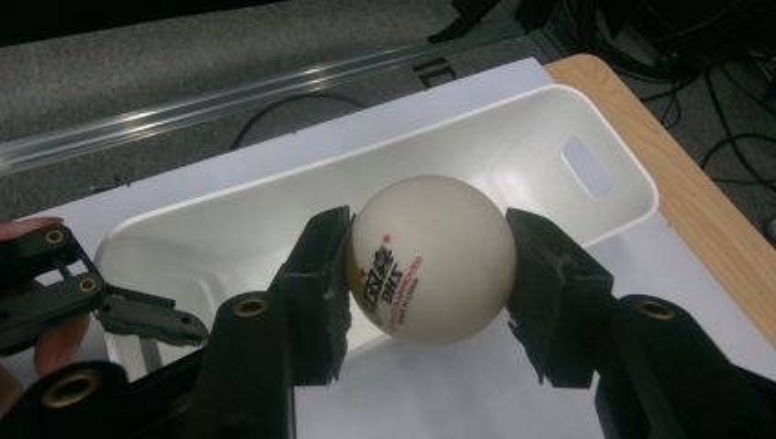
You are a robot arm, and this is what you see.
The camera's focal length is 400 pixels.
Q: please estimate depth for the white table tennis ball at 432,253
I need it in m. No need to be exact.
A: about 0.08 metres
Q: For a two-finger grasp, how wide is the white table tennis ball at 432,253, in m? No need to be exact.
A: about 0.04 metres
